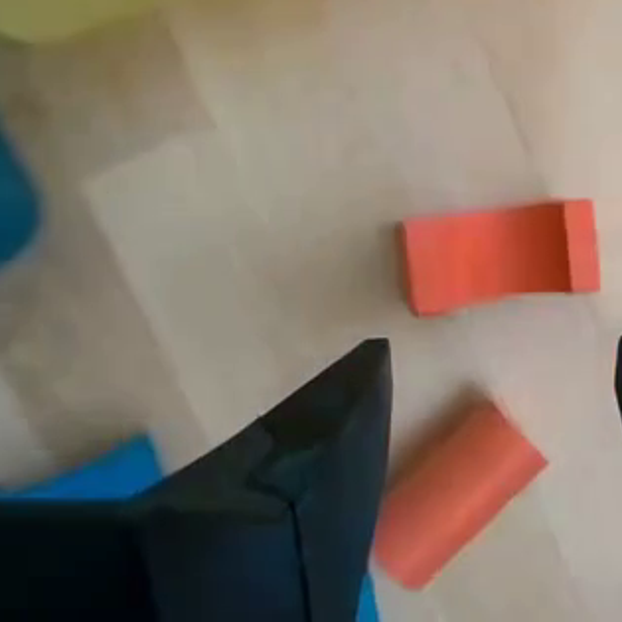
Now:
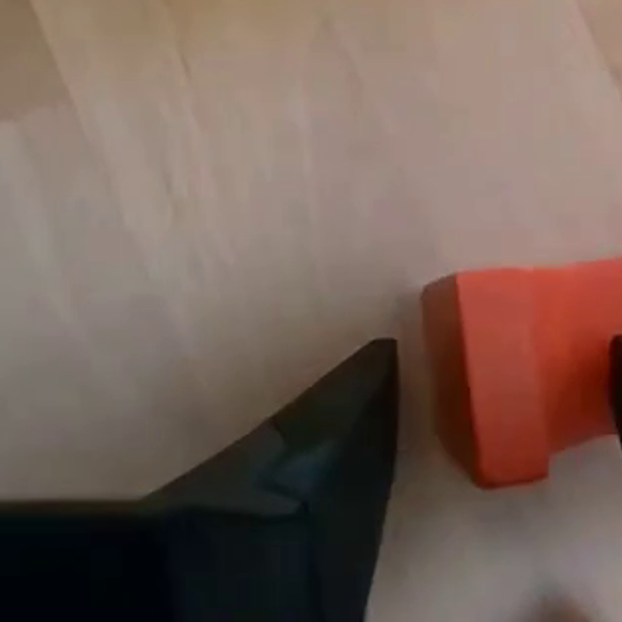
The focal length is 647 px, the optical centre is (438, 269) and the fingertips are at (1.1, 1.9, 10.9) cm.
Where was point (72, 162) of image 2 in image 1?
[217, 158]
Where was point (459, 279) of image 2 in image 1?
[405, 224]
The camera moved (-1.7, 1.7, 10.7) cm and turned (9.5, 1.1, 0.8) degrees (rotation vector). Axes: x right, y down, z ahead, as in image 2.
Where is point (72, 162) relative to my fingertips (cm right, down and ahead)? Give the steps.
Match in image 1: (217, 158)
Lens distortion: small
With the camera's turn undone = (217, 158) rotated by (-9.5, -1.1, -0.8) degrees = (205, 269)
Shift in x = 205 − 72 = 133 px
Pixels from centre = 205 − 438 = -233 px
Depth = (focal length × move right − pixels from centre × move ahead) / shift = (647 × (-1.7) − (-233) × 10.7) / 133 = (-1099.9 − (-2493.1)) / 133 = 1393.2 / 133 = 10.5 cm
Right of the camera = (x − centre x) × depth / focal length = (72 − 438) × 10.5 / 647 = -5.9 cm
Down from the camera = (y − centre y) × depth / focal length = (162 − 269) × 10.5 / 647 = -1.7 cm
From the fingertips = (right, down, depth) − fingertips = (-5.9, -1.7, 10.5) − (1.1, 1.9, 10.9) = (-7.0, -3.6, -0.4) cm
Between the fingers? no
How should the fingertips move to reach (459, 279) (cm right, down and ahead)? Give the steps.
Match in image 1: (405, 224)
Lens distortion: small
With the camera's turn undone = (405, 224) rotated by (-9.5, -1.1, -0.8) degrees = (393, 332)
Shift in x = 393 − 459 = -66 px
Pixels from centre = 393 − 438 = -45 px
Depth = (focal length × move right − pixels from centre × move ahead) / shift = (647 × (-1.7) − (-45) × 10.7) / (-66) = (-1099.9 − (-481.5)) / (-66) = -618.4 / (-66) = 9.4 cm
Right of the camera = (x − centre x) × depth / focal length = (459 − 438) × 9.4 / 647 = 0.3 cm
Down from the camera = (y − centre y) × depth / focal length = (279 − 269) × 9.4 / 647 = 0.1 cm
From the fingertips = (right, down, depth) − fingertips = (0.3, 0.1, 9.4) − (1.1, 1.9, 10.9) = (-0.8, -1.8, -1.5) cm
Between the fingers? no
